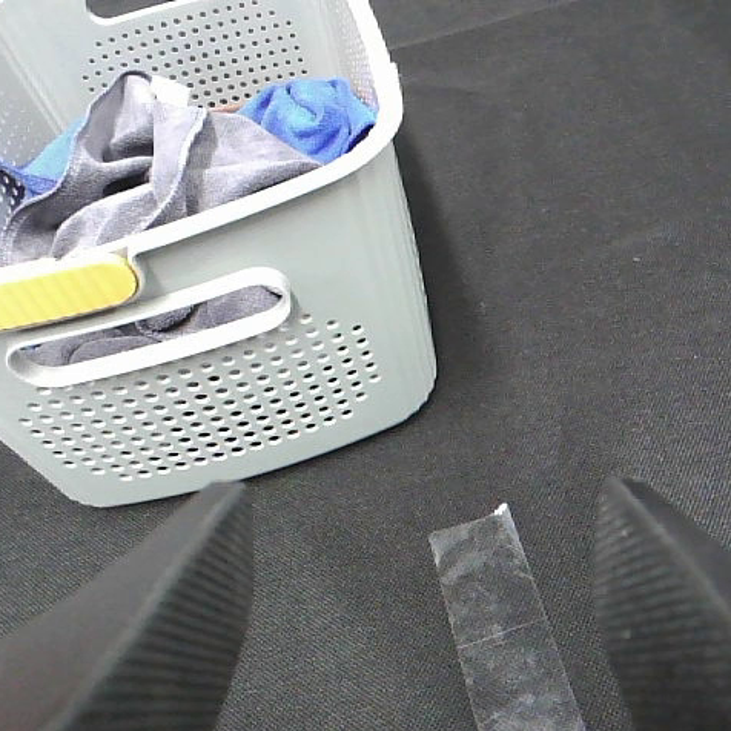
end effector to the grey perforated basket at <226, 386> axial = 243 mm
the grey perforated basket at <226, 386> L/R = left
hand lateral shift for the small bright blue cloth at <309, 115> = left by 69 mm
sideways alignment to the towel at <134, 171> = left by 171 mm
